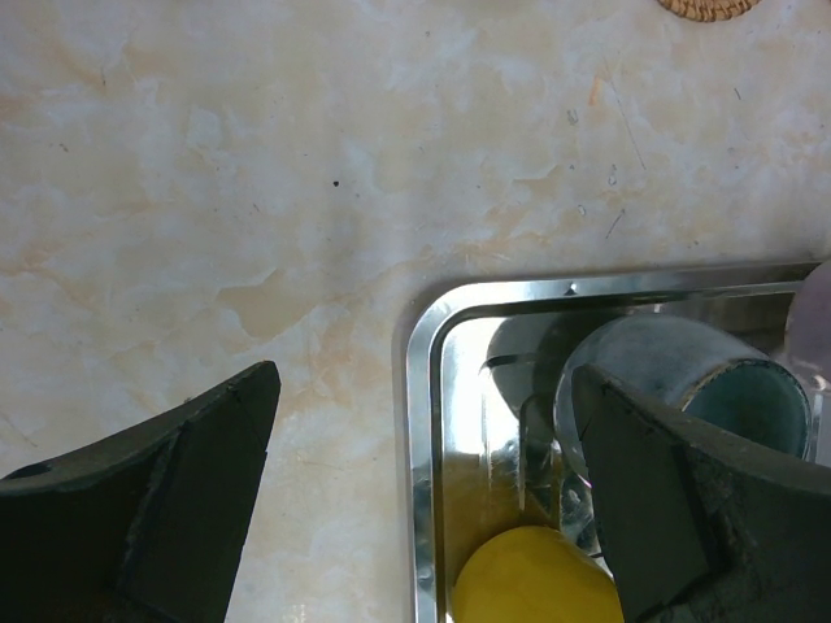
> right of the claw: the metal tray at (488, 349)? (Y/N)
Y
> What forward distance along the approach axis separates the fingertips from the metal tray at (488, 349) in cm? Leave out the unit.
7.3
